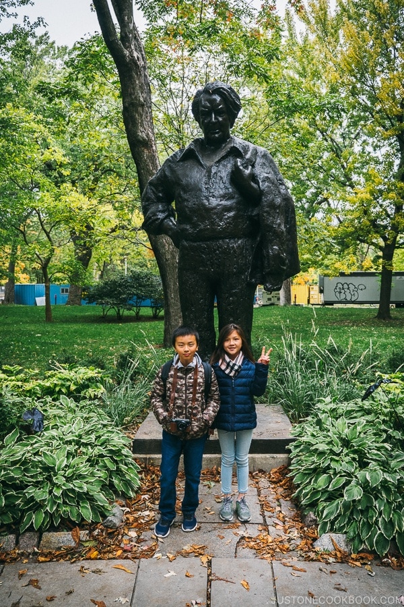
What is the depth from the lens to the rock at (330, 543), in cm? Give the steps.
Edges: (313, 545), (351, 546)
Actual size across the view ~ 23.6 cm
Apparent size = sqrt((351 - 313)**2 + (546 - 545)**2) = 38 px
Focal length ~ 490 px
Distance = focal length * actual size / apparent size = 490 * 23.6 / 38 = 304.3 cm
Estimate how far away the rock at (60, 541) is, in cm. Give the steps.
Edges: (40, 541), (87, 539)
Actual size across the view ~ 30.7 cm
Apparent size = sqrt((87 - 40)**2 + (541 - 539)**2) = 47 px
Distance = focal length * actual size / apparent size = 490 * 30.7 / 47 = 320.1 cm
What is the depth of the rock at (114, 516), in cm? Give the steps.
Edges: (120, 507), (104, 527)
Actual size across the view ~ 17.8 cm
Apparent size = sqrt((120 - 104)**2 + (527 - 507)**2) = 26 px
Distance = focal length * actual size / apparent size = 490 * 17.8 / 26 = 335.5 cm
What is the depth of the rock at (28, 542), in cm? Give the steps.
Edges: (18, 541), (38, 541)
Actual size across the view ~ 13.2 cm
Apparent size = 38 - 18 = 20 px
Distance = focal length * actual size / apparent size = 490 * 13.2 / 20 = 323.4 cm
